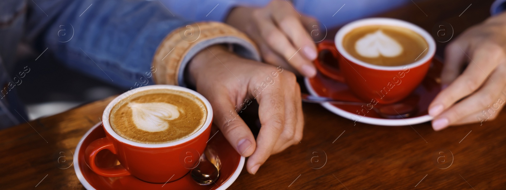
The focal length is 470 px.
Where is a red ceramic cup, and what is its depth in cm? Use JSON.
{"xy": [150, 154], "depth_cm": 39.4}
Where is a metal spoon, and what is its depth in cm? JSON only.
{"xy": [381, 110], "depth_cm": 52.8}
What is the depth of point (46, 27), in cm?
68.3
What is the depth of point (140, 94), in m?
0.448
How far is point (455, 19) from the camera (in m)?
0.701
